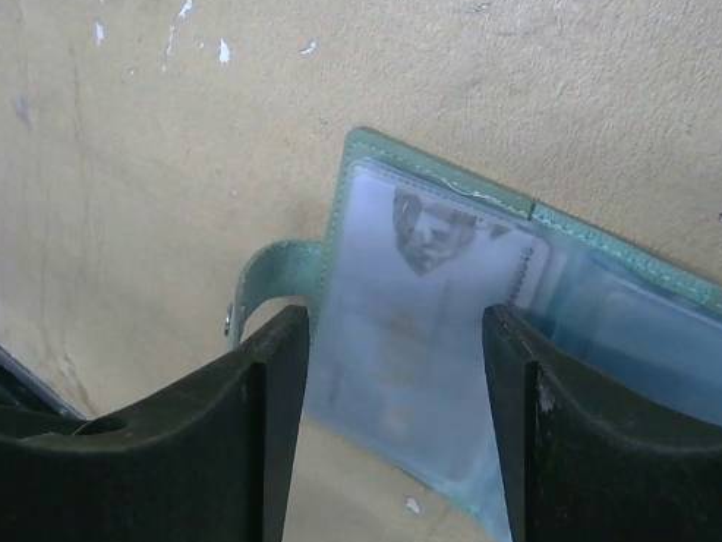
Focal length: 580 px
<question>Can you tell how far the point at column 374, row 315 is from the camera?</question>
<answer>172 mm</answer>
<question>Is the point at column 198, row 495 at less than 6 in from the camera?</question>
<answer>yes</answer>
